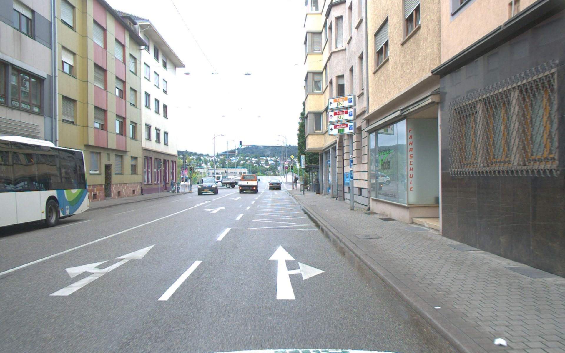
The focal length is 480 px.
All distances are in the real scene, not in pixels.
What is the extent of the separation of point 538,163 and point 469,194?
2353 millimetres

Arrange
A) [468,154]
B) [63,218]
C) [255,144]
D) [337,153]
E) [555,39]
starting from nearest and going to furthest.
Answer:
[555,39] → [468,154] → [63,218] → [337,153] → [255,144]

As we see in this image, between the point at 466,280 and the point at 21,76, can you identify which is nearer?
the point at 466,280

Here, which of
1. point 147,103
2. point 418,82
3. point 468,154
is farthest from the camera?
point 147,103

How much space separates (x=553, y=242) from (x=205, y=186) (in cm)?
4240

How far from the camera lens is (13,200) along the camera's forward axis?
14.1 meters

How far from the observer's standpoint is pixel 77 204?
61.0 feet

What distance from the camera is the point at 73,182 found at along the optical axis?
741 inches

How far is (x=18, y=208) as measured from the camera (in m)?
14.4

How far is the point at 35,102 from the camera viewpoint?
27.6m

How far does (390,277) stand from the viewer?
7.47 metres

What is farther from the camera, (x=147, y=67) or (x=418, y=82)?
(x=147, y=67)

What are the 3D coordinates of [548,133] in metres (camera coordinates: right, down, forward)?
(3.92, -0.57, 7.12)

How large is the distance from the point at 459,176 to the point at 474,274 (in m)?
3.42

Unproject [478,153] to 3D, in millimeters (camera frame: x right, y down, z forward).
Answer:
(3828, -371, 9486)

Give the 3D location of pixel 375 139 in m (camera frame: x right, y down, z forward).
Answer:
(3.51, -1.28, 18.77)

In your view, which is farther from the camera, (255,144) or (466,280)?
(255,144)

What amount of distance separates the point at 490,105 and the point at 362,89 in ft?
46.0

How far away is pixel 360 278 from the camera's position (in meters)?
7.86

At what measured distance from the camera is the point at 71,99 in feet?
99.9

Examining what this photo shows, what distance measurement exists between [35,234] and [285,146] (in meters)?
49.9

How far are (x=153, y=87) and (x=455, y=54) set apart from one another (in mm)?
44452

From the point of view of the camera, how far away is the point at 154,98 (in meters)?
51.0
